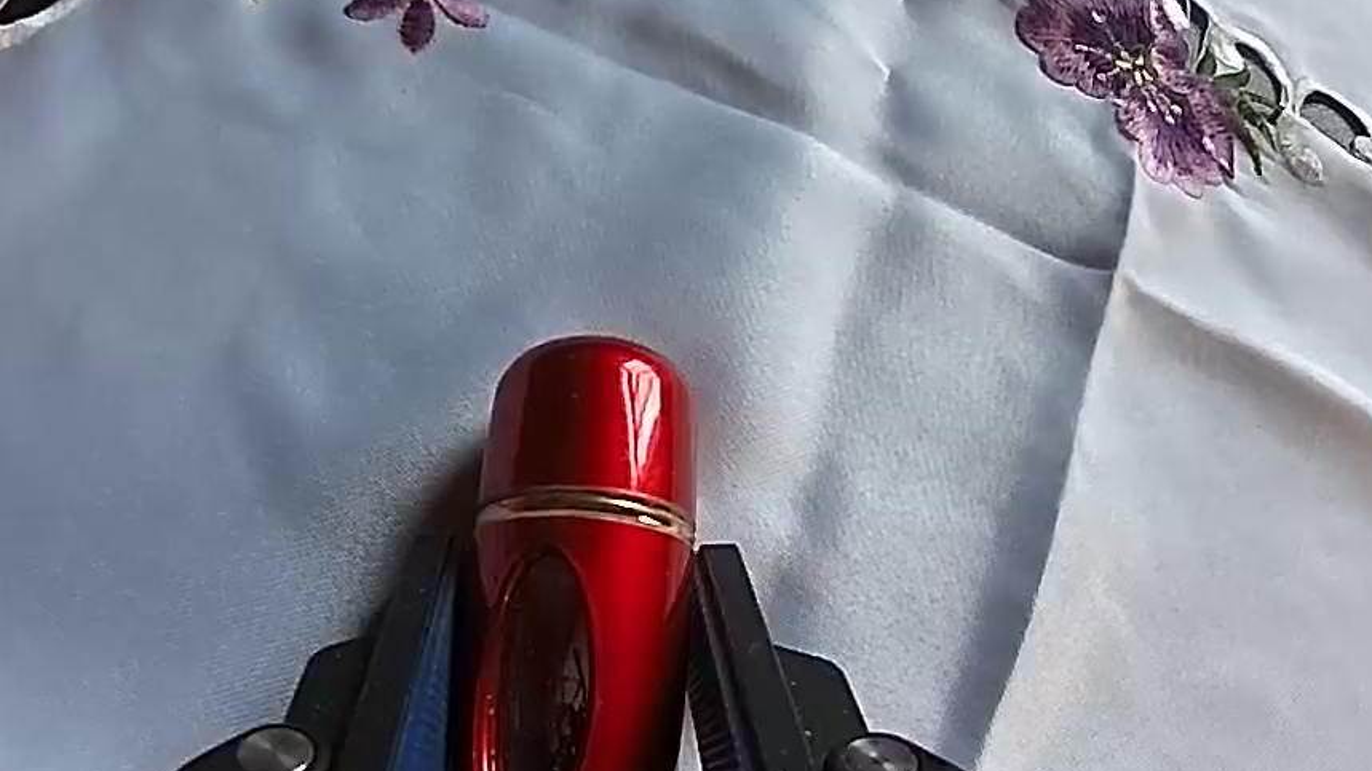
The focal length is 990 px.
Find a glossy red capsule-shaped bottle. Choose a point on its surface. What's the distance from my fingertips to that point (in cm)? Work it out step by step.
Where the fingertips would meet: at (577, 585), depth ≈ 12.9 cm
Glossy red capsule-shaped bottle: at (578, 605), depth ≈ 10.2 cm
Ahead = object depth − fingertip depth = 10.2 − 12.9 = -2.7 cm
Right of the fingertips ≈ 0.0 cm
Down from the fingertips ≈ -0.5 cm
Total distance = √(ahead² + right² + down²) = √((-2.7)² + 0.0² + (-0.5)²) = 2.7 cm
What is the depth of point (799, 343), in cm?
14.2
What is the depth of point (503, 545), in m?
0.107
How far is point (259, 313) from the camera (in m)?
0.137
